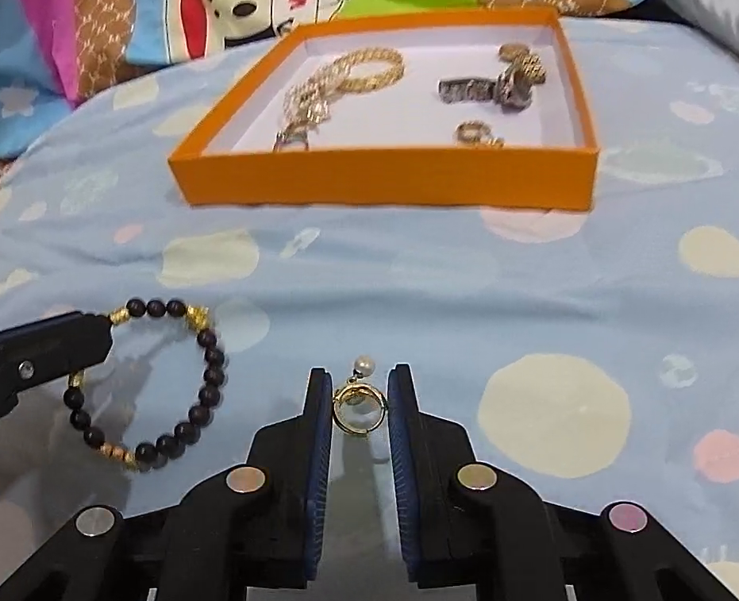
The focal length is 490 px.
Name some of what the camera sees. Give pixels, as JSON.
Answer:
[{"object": "gold ring", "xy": [356, 411]}]

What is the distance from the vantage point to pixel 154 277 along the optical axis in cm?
22.0

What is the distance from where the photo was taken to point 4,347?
119mm

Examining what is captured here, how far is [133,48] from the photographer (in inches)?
18.77

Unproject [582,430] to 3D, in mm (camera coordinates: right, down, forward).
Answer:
(64, 40, 136)

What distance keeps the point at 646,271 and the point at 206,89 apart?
35.1cm

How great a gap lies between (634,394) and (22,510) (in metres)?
0.229

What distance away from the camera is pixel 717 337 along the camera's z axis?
0.467ft

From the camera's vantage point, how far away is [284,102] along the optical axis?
314mm

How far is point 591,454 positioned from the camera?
130 millimetres

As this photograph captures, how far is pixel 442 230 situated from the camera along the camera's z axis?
0.202 metres

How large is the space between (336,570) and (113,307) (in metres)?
0.160

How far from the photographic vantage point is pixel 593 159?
17.5cm

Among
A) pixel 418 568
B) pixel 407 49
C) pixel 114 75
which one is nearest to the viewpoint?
pixel 418 568

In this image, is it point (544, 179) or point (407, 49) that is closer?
point (544, 179)

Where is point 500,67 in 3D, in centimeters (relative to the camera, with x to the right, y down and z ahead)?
(9.1, -15.8, 30.2)

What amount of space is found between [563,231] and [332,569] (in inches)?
6.01

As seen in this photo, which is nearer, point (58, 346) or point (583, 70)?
point (58, 346)
